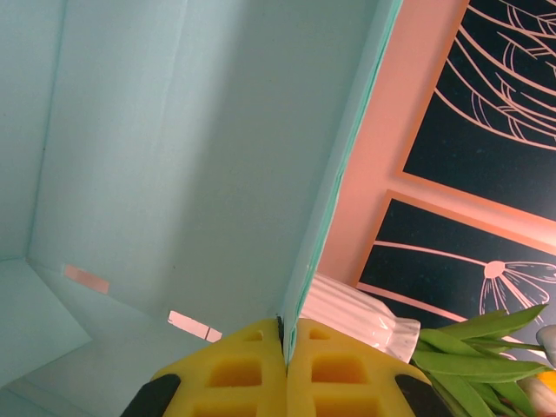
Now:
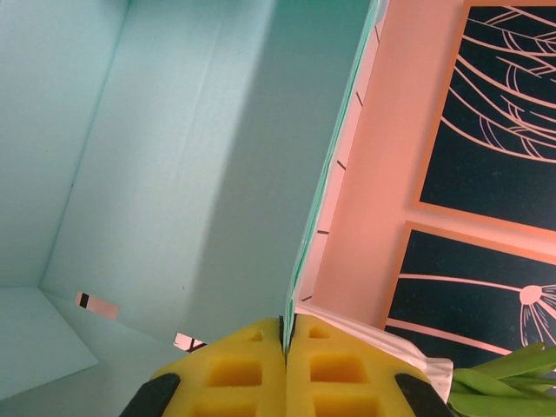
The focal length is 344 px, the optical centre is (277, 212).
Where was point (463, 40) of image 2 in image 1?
[467, 10]
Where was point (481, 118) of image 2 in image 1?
[473, 94]
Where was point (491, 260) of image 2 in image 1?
[463, 234]
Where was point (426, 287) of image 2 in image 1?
[399, 255]
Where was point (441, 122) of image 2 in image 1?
[434, 94]
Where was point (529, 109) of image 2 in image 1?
[520, 90]
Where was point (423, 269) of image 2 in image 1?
[398, 238]
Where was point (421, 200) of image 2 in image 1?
[405, 170]
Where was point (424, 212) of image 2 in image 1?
[406, 182]
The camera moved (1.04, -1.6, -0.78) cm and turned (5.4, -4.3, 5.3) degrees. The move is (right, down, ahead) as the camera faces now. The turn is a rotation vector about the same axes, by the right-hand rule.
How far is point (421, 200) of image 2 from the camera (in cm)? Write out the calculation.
Match in image 1: (405, 170)
Lens distortion: small
With the camera's turn undone = (405, 170) rotated by (-5.4, 4.3, -5.3) degrees = (431, 189)
Shift in y = 189 - 200 = -11 px
Pixels from centre = 189 - 212 = -23 px
Depth = (focal length × move down - pixels from centre × move ahead) / shift = (344 × (-1.6) - (-23) × (-0.78)) / (-11) = (-550.4 - 17.94) / (-11) = -568.34 / (-11) = 51.7 cm
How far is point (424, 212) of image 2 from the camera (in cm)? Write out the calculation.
Match in image 1: (406, 182)
Lens distortion: small
With the camera's turn undone = (406, 182) rotated by (-5.4, 4.3, -5.3) degrees = (434, 201)
Shift in y = 201 - 212 = -11 px
Pixels from centre = 201 - 212 = -11 px
Depth = (focal length × move down - pixels from centre × move ahead) / shift = (344 × (-1.6) - (-11) × (-0.78)) / (-11) = (-550.4 - 8.58) / (-11) = -558.98 / (-11) = 50.8 cm
